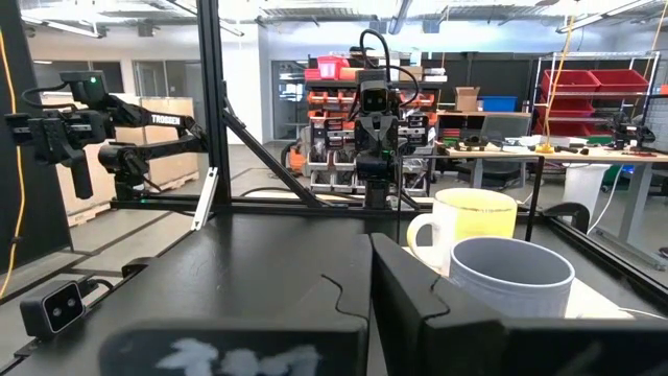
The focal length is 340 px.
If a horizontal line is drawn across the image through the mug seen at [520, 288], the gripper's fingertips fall above it.
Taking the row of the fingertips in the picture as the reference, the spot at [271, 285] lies below it.
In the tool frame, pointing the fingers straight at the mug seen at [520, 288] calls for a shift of 11.3 centimeters right and 8.5 centimeters down.
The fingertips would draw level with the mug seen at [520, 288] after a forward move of 9.1 centimeters.
